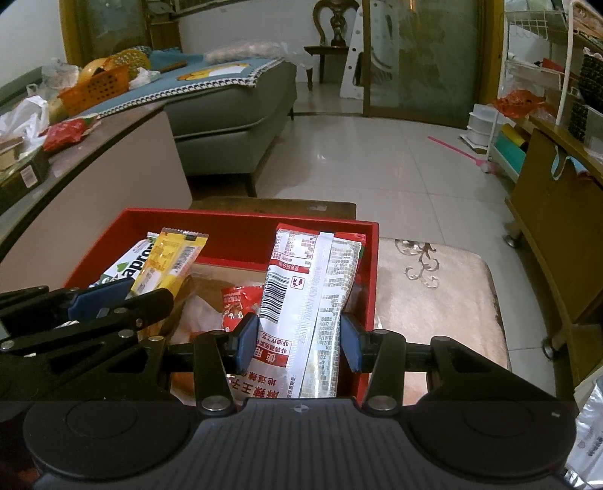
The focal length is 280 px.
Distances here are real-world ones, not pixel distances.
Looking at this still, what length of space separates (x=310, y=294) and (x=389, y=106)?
1750 millimetres

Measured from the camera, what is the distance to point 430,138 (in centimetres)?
129.1

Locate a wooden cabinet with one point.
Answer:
[558,226]

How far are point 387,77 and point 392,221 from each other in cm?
118.2

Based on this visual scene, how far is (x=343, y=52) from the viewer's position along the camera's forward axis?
1.99 meters

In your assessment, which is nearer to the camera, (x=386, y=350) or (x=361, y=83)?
(x=386, y=350)

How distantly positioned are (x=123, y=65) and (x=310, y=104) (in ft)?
4.38

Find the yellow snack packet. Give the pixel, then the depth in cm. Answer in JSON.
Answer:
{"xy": [170, 260], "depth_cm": 17.9}

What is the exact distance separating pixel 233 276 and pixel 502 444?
0.881 ft

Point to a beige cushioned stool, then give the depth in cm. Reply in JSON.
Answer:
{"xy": [433, 302], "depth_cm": 25.7}

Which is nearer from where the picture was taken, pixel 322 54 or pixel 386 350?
pixel 386 350

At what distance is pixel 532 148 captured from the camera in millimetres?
494

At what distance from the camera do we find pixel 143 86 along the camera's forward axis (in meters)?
0.79

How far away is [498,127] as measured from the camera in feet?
2.93

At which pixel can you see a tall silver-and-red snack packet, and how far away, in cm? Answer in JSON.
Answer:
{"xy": [313, 287], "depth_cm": 14.6}

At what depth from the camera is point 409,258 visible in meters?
0.30

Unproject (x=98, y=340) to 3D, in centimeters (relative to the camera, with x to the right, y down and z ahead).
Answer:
(-7.4, 3.1, 8.0)

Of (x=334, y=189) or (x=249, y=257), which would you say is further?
(x=334, y=189)

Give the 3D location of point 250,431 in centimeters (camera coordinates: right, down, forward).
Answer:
(-1.0, 3.5, 4.8)

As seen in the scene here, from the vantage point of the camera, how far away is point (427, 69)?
1.29 metres

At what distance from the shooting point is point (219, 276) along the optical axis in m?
0.28
